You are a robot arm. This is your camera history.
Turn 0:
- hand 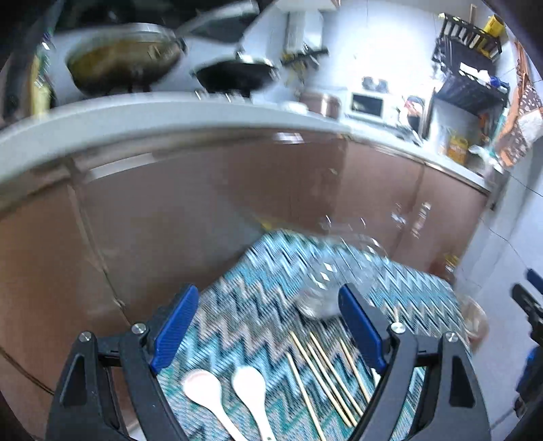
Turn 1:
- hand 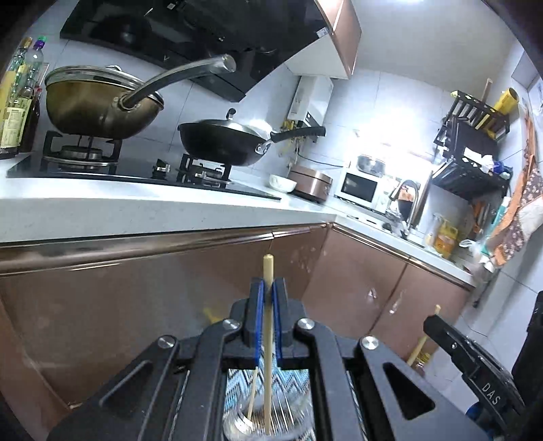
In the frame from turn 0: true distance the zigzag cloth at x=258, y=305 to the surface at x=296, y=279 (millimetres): 116
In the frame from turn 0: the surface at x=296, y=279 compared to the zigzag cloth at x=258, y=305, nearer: zigzag cloth at x=258, y=305
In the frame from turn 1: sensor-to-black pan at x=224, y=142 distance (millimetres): 554
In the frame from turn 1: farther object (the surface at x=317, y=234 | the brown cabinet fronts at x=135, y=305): surface at x=317, y=234
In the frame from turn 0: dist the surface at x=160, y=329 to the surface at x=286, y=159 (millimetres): 523
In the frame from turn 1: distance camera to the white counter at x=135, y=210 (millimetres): 203
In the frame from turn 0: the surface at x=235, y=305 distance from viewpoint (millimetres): 366
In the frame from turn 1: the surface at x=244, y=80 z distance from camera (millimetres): 766
